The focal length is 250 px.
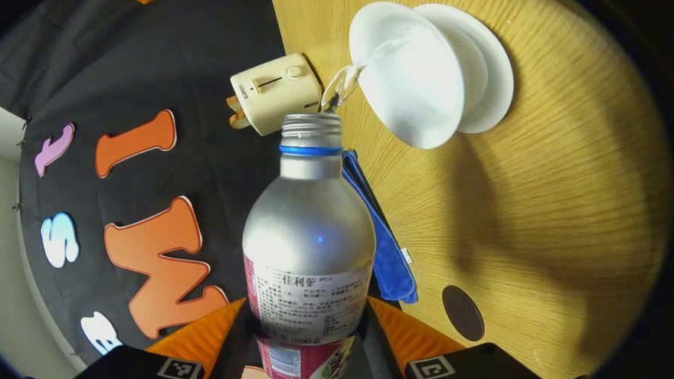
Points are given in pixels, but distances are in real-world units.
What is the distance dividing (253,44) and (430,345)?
674 millimetres

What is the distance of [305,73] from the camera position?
346 mm

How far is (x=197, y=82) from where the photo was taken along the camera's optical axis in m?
0.474

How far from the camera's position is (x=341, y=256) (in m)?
0.087

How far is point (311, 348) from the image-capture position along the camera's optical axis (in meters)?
0.092

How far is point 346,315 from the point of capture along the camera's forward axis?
9.5 centimetres

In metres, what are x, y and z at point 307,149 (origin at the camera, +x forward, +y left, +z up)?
(0.092, 0.011, 0.017)

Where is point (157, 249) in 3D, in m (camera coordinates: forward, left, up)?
(0.455, 0.426, -0.160)

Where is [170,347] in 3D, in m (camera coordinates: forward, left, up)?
(0.064, 0.067, -0.075)

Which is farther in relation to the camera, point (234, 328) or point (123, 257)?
point (123, 257)

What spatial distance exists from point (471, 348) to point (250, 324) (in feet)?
0.362

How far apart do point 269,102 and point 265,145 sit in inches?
8.67

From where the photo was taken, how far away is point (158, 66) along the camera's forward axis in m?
0.428

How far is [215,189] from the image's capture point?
1.721ft

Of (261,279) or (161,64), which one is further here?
(161,64)

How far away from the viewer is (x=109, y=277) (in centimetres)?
39.2

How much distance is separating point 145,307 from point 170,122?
54.2 centimetres

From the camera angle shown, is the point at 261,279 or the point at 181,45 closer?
the point at 261,279

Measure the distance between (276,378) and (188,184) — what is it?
53.2 cm

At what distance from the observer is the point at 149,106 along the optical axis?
0.451 m
